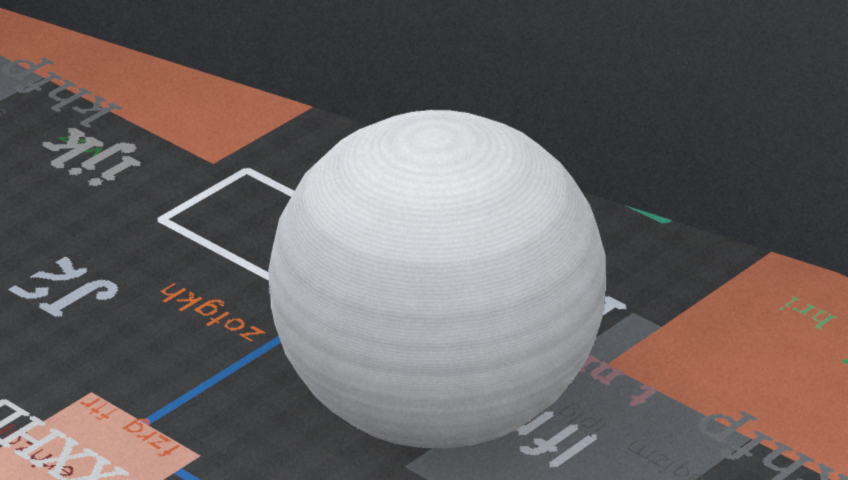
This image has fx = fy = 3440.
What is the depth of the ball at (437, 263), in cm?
67.4
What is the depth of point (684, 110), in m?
0.738
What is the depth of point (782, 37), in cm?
71.4
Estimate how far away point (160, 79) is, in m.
0.809
